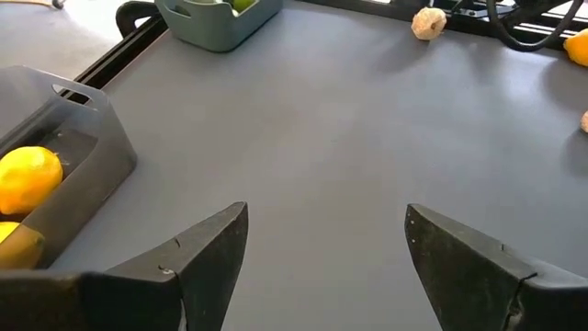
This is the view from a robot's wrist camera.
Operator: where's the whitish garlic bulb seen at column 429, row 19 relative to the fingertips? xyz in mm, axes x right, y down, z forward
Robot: (179, -232, 311)
